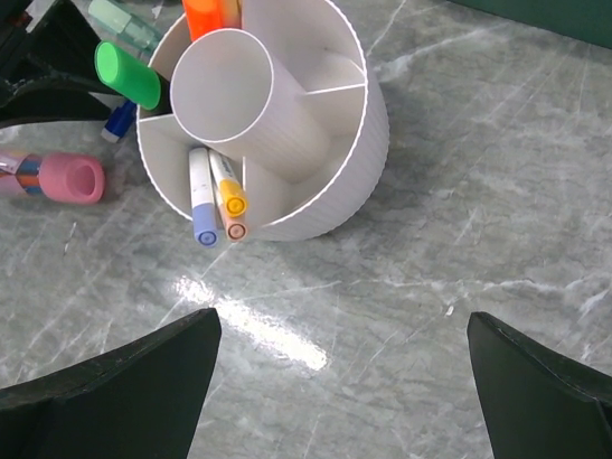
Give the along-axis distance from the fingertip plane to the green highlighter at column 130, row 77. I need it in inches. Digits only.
5.8

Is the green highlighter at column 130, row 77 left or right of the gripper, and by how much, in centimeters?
left: 11.9

